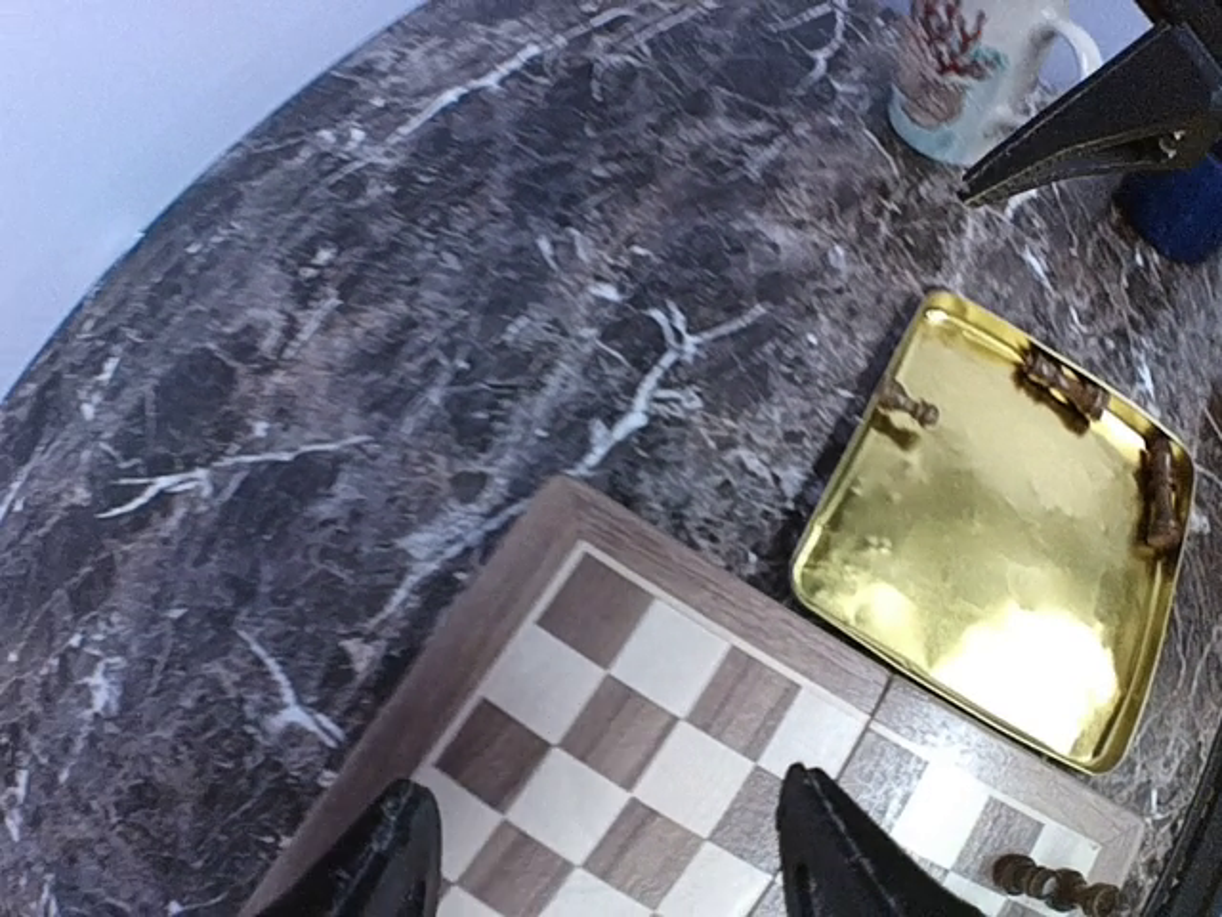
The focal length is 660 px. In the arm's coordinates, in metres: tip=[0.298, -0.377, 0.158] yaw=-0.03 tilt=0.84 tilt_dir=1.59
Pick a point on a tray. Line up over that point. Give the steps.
Tray: pixel (974, 549)
Going straight down, the gripper lands at: (628, 772)
Gap right in the picture ≈ 0.148 m
Gap up in the picture ≈ 0.076 m
Picture right, in the arm's axes = (cos(yaw), sin(yaw)) = (cos(-0.03), sin(-0.03)) = (1.000, -0.030)
Picture up, in the arm's axes = (-sin(yaw), cos(yaw)) = (0.030, 1.000)
Move = gap right × picture right + gap up × picture up = 0.148 × (1.000, -0.030) + 0.076 × (0.030, 1.000) = (0.150, 0.072) m
New position = tip + move = (0.298, -0.377) + (0.150, 0.072) = (0.448, -0.305) m
Length of the move = √(0.150² + 0.072²) = 0.166 m
Lined up already (within 0.02 m)? 0.166 ≥ 0.02, so no
